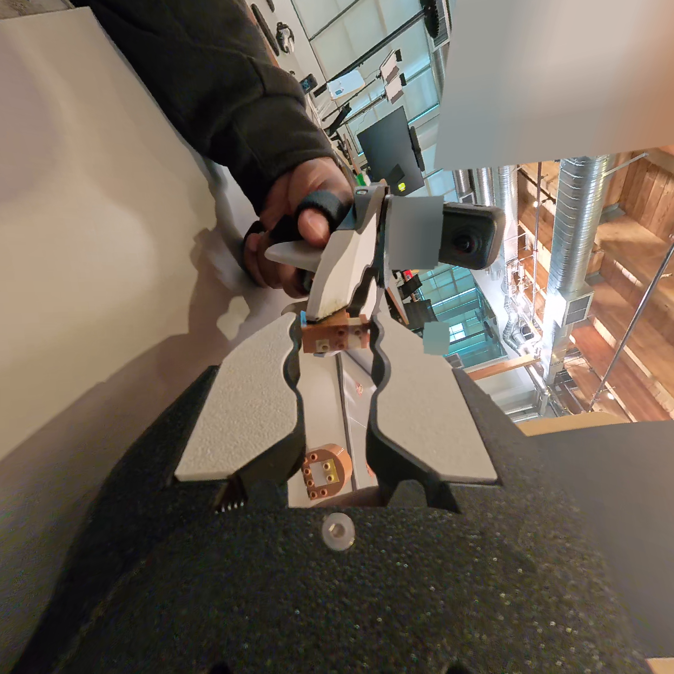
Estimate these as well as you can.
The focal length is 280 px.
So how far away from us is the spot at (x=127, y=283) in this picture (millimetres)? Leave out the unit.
139
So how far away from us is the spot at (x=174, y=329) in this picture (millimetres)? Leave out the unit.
153
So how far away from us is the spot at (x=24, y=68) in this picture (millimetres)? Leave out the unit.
132
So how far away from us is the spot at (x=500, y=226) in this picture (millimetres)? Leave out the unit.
200
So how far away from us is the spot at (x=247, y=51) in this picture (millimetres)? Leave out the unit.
211
